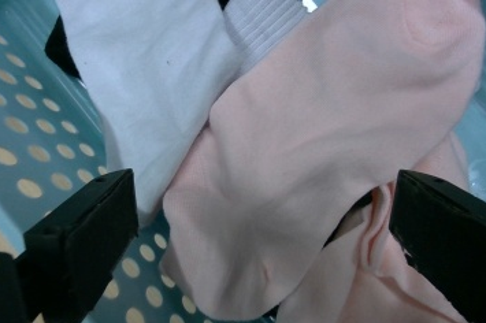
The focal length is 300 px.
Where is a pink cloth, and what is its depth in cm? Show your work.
Location: (348, 104)
Opposite edges: (252, 70), (372, 188)
Span in the image = √((372 − 252)² + (188 − 70)²) = 168 px
True span ≈ 7.2 cm
Depth = focal length × true span ÷ span in the image = 300 × 7.2 ÷ 168 = 12.9 cm
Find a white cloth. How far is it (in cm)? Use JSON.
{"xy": [154, 52], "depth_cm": 13.8}
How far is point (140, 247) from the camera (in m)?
0.135
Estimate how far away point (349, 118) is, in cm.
12.6
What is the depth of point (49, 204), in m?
0.109
